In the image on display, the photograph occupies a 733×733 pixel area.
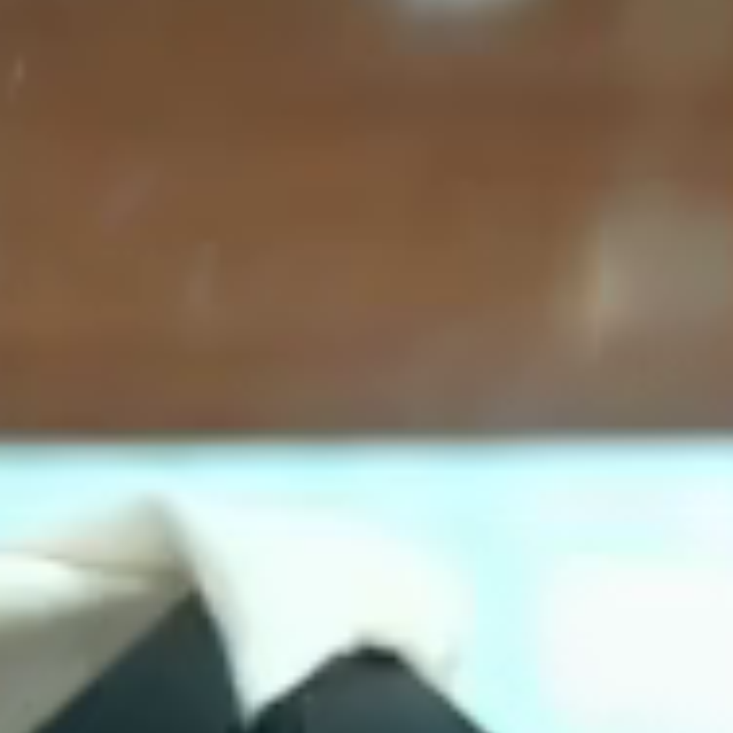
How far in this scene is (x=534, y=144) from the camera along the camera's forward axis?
104.3 centimetres

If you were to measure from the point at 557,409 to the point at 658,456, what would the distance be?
54 mm

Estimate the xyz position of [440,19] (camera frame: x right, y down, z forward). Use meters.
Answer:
(0.047, -0.221, 1.137)

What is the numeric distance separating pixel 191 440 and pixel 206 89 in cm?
29.2

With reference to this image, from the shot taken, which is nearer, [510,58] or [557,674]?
[557,674]

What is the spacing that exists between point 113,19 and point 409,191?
0.26 m

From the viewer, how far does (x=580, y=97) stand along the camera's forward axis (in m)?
1.08

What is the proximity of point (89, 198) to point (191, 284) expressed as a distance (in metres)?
0.10

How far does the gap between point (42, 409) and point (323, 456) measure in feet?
0.47

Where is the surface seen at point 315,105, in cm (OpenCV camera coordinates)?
(-3.0, -15.7, 107.1)

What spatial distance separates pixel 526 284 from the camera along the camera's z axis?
3.132 feet

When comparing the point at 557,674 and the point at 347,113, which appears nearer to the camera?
the point at 557,674

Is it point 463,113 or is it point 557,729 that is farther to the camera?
point 463,113

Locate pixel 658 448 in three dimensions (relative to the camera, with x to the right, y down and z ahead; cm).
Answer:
(14.0, 3.9, 87.3)

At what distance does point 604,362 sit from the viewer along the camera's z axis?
0.91m

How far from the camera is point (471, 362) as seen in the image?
0.91 metres

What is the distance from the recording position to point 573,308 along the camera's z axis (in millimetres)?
941

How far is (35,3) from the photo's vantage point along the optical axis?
3.774ft

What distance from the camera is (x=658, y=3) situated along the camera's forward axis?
1.15 meters

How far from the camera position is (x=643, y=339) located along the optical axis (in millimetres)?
927

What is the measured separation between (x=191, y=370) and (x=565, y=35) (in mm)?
369
